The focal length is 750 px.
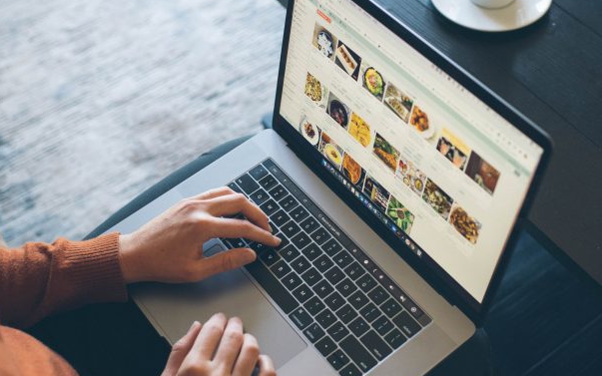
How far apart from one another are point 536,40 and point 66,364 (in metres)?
0.81

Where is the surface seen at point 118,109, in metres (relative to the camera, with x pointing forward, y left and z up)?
(2.03, 0.50, 0.21)

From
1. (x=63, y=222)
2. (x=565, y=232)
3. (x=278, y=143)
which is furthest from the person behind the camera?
(x=63, y=222)

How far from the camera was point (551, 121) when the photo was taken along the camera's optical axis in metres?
1.03

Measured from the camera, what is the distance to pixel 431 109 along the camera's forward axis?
2.79ft

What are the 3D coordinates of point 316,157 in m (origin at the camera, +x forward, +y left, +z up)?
(1.08, -0.02, 0.04)

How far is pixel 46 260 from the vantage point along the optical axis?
997 millimetres

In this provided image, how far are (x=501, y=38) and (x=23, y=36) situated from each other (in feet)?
5.12

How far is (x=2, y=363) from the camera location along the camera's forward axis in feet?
2.55

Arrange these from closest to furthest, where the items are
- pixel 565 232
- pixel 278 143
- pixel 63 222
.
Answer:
1. pixel 565 232
2. pixel 278 143
3. pixel 63 222

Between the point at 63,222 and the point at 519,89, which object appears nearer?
the point at 519,89

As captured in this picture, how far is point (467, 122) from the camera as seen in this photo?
31.9 inches

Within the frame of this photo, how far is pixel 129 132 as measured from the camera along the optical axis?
1986 mm

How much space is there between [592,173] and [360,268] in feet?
1.08

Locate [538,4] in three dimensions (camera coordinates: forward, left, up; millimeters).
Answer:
(1148, -366, 283)

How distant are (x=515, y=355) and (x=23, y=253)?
94 centimetres

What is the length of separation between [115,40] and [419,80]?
1.51 metres

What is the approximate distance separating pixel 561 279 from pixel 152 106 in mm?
1140

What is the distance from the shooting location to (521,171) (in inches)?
30.0

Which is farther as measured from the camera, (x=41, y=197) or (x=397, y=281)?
(x=41, y=197)

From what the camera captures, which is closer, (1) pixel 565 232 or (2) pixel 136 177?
(1) pixel 565 232

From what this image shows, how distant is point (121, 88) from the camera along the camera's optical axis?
2069 millimetres

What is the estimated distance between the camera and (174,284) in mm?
1013
